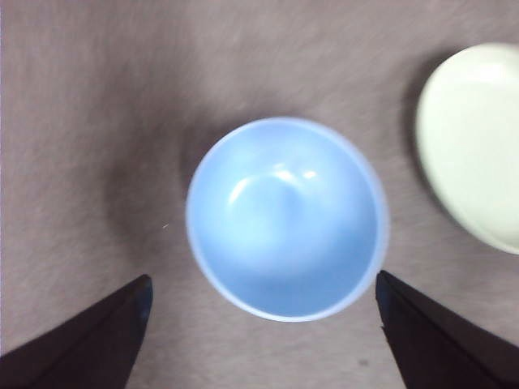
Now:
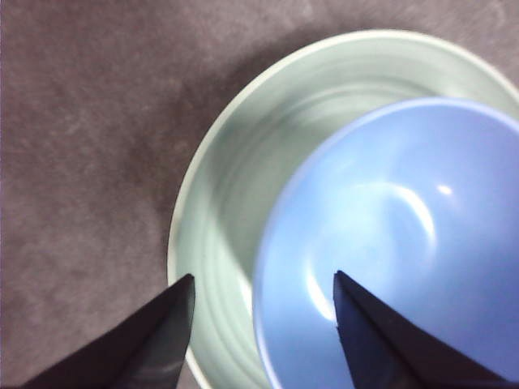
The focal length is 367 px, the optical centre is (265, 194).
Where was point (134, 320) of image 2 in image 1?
on the gripper
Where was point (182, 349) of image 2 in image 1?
on the gripper
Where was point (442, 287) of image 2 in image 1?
out of view
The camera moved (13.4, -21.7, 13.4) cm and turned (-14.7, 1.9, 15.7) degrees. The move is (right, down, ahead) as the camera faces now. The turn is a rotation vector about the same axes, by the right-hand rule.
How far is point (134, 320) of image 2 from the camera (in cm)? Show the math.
Same point in image 1: it moves with the camera, so can't triangulate
Estimated depth ≈ 9.1 cm
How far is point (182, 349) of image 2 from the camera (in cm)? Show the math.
Same point in image 1: it moves with the camera, so can't triangulate
Estimated depth ≈ 10.7 cm
